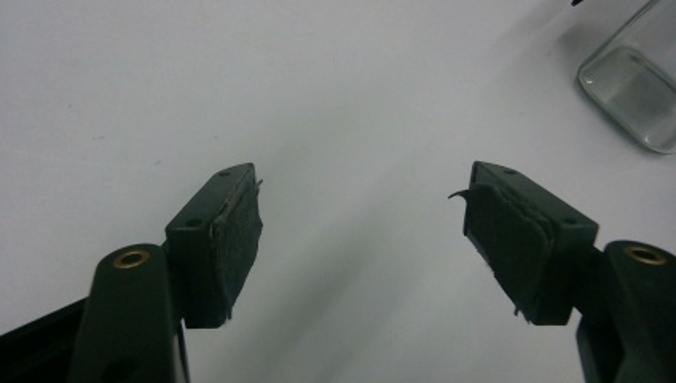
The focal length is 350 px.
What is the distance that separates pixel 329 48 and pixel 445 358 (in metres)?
0.173

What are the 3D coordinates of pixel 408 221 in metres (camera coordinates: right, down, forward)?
(0.034, 0.014, 0.168)

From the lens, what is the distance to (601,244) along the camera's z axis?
175mm

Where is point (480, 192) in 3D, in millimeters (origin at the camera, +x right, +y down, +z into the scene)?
(40, 0, 97)

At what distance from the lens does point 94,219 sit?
6.04 inches

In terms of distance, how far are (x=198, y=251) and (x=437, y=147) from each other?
0.475ft

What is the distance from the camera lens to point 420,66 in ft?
0.672

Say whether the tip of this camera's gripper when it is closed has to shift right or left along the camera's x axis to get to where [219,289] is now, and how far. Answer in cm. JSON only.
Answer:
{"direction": "left", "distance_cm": 3.5}

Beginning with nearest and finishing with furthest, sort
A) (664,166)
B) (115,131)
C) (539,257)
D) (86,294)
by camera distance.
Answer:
(539,257) → (86,294) → (115,131) → (664,166)

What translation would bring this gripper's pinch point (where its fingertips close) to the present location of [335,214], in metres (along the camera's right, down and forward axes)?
(-0.011, 0.003, 0.052)

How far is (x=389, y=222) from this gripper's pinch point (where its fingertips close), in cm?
5.6

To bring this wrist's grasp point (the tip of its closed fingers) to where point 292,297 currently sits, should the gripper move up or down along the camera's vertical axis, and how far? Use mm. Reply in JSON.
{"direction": "down", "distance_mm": 38}

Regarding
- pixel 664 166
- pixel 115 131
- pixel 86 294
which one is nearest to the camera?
pixel 86 294

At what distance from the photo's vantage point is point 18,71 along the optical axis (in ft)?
0.580

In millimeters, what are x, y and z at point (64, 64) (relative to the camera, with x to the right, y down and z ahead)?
(-144, -67, 181)

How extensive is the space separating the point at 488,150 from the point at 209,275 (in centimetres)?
16.4

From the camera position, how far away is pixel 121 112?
0.174m

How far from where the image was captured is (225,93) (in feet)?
0.605

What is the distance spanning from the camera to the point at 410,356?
14.6cm

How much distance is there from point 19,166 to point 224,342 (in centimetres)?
12.5

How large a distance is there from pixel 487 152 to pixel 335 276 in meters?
0.106

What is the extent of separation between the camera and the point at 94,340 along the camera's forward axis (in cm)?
5.3

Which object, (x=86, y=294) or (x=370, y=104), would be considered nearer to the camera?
(x=86, y=294)

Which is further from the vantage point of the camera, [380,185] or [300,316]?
[380,185]

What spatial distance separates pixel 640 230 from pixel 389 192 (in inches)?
5.29

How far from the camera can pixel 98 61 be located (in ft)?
0.603

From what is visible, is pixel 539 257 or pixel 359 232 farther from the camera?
pixel 359 232
